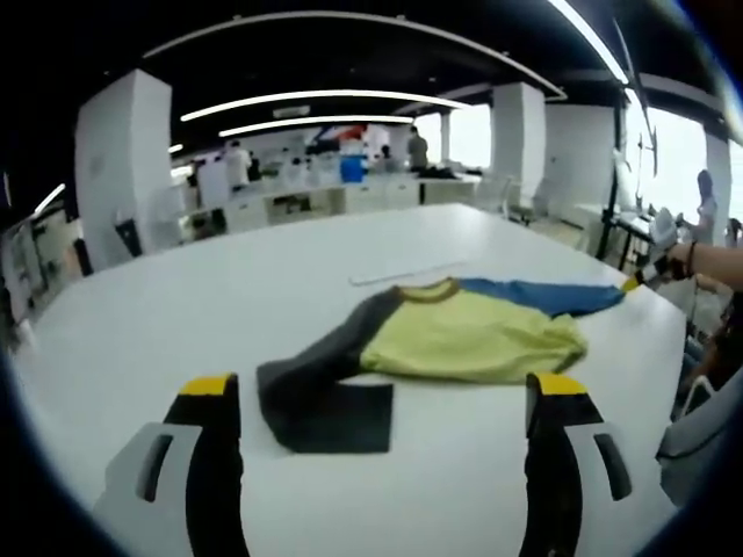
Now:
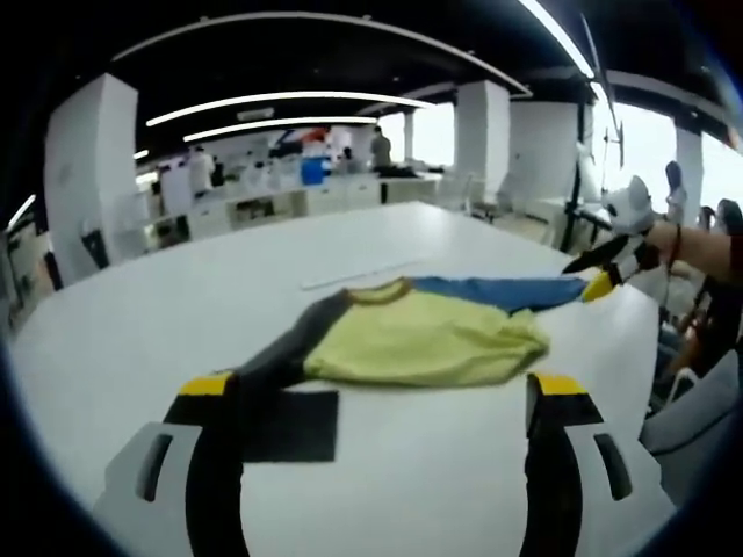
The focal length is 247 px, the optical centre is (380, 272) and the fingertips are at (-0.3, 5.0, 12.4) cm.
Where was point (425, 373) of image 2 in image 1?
[477, 369]
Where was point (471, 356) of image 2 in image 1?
[518, 355]
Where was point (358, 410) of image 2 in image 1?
[413, 403]
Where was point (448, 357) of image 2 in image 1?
[497, 356]
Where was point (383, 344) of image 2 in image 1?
[436, 341]
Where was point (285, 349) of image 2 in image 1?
[340, 343]
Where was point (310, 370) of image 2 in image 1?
[366, 364]
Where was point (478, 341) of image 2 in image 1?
[526, 342]
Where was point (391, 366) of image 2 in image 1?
[445, 362]
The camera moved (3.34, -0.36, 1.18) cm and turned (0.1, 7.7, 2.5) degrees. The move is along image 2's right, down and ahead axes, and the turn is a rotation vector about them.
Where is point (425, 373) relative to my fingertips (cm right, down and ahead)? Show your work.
Same point in image 1: (477, 369)
Lens distortion: too large to triangulate
Depth by eye ~ 26.5 cm
Right of the camera ~ 5.2 cm
Down from the camera ~ 11.6 cm
Offset = (right, down, depth) - fingertips = (5.2, 11.6, 26.5) - (-0.3, 5.0, 12.4) = (5.5, 6.6, 14.1) cm
Would the fingertips close on that exact spot? no
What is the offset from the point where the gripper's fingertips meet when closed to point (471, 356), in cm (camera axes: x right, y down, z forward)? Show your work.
Same point in image 1: (518, 355)
Lens distortion: too large to triangulate
Depth by eye ~ 28.1 cm
Right of the camera ~ 11.5 cm
Down from the camera ~ 10.5 cm
Offset = (right, down, depth) - fingertips = (11.5, 10.5, 28.1) - (-0.3, 5.0, 12.4) = (11.8, 5.5, 15.7) cm
Would the fingertips close on that exact spot? no
